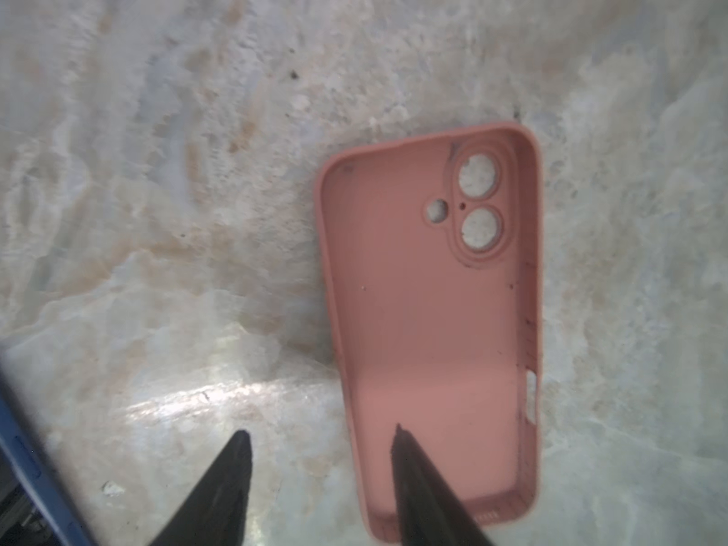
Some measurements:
Seen from the camera, pixel (155,96) lies at a depth of 92 mm.
Comparing pixel (205,144) and pixel (376,464), the smaller distance from the camera belongs to pixel (205,144).
Pixel (250,295) is at a depth of 110 mm.
The depth at pixel (386,311) is 121 mm.
The vector from pixel (250,295) to pixel (205,144) has a length of 52 mm.
